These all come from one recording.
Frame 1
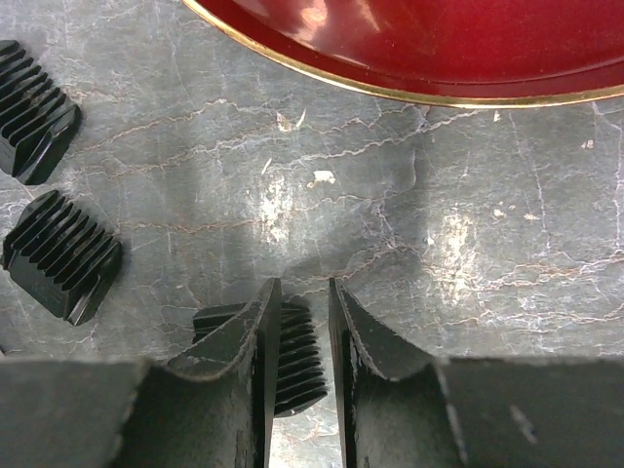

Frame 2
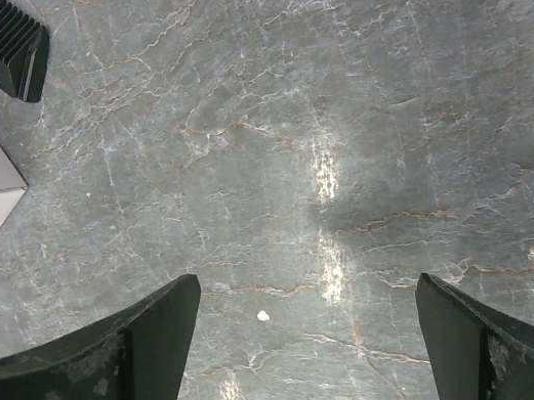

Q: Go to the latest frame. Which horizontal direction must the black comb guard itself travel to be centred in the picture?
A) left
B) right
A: B
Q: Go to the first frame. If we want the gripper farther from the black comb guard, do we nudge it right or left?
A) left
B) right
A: B
